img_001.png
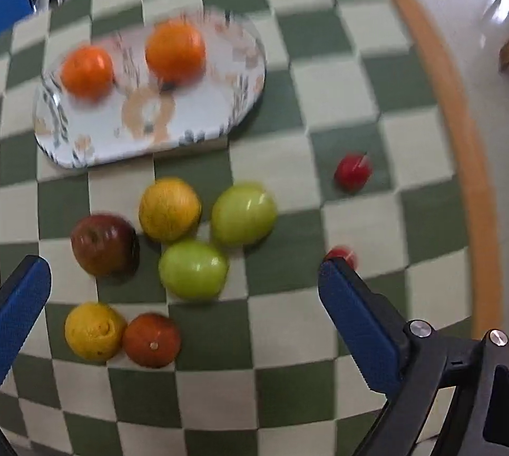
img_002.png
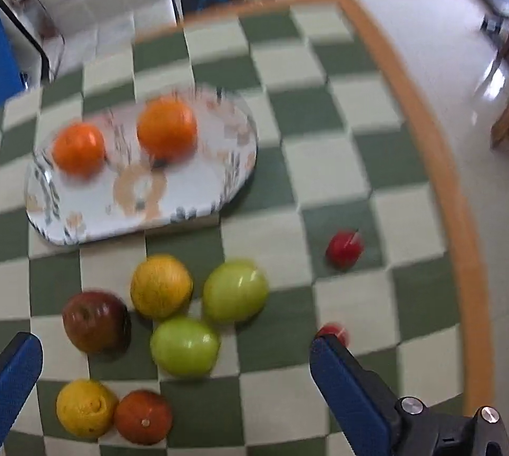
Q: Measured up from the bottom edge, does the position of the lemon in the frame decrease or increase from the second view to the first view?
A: increase
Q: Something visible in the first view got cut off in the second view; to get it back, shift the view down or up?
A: down
